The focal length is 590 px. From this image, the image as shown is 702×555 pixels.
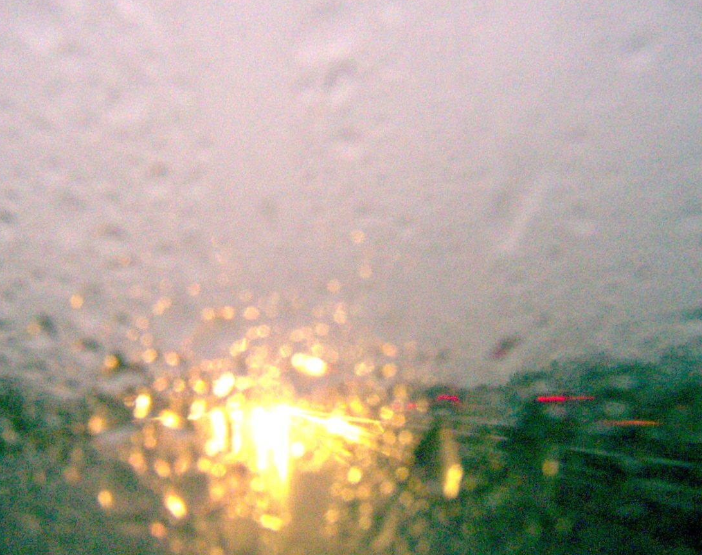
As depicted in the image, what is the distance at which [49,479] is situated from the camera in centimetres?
1225

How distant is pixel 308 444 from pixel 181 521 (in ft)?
160

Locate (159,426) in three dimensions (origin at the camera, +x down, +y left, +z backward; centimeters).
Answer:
(1145, 1528, -4352)

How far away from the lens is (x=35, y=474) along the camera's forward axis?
43.4ft

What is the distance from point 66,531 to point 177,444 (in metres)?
16.6

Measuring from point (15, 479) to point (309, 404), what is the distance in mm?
44078

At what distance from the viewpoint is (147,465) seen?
14921 mm

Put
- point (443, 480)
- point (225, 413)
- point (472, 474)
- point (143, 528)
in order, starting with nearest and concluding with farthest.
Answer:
point (143, 528), point (472, 474), point (443, 480), point (225, 413)

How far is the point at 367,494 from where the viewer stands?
9374 mm

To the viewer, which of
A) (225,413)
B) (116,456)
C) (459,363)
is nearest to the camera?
(116,456)

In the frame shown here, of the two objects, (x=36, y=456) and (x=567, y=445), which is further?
(x=36, y=456)

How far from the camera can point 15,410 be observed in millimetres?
27203

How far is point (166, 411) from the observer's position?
62.5 metres

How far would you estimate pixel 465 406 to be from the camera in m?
57.6

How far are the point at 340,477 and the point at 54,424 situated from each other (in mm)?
23726

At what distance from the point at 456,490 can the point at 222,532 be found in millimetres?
4876

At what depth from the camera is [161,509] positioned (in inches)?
334

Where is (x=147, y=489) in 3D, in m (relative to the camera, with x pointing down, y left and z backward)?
(4.07, 4.02, -10.51)

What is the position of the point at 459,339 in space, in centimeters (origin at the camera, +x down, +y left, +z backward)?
(622, -992, -5861)

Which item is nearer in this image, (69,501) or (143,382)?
(69,501)

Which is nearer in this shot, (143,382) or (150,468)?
(150,468)

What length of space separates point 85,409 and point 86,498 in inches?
1634

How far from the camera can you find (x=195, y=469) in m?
13.5
